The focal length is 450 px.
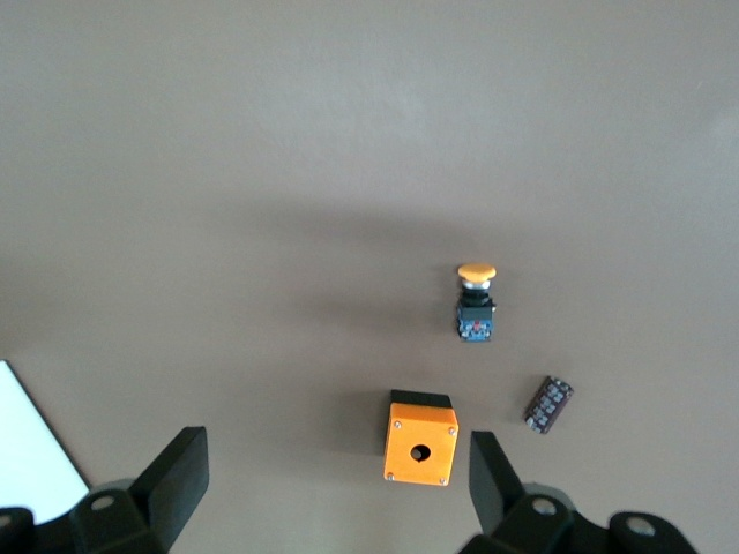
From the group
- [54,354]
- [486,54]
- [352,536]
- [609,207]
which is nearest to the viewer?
[486,54]

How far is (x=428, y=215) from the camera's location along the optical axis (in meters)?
0.472

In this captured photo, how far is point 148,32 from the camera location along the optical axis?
430 mm

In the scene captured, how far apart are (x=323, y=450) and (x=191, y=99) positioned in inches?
16.72

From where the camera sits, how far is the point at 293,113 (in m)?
0.447

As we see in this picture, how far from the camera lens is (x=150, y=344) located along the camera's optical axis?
51.8 cm

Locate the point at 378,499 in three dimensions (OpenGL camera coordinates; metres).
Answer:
(0.007, -0.282, -0.569)

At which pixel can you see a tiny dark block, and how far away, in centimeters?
(547, 404), 50.2 centimeters

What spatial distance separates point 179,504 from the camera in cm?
12.8

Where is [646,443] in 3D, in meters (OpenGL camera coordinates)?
(0.333, -0.201, -0.539)

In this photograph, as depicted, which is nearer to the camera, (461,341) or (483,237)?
(483,237)

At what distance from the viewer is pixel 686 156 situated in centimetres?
45.0

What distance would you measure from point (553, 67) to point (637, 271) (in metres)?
0.234

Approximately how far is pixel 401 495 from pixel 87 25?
24.59 inches

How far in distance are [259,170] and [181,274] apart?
0.480ft

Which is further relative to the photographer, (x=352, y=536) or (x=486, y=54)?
(x=352, y=536)

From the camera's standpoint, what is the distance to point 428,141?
1.482 ft

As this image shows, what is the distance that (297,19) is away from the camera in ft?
1.392
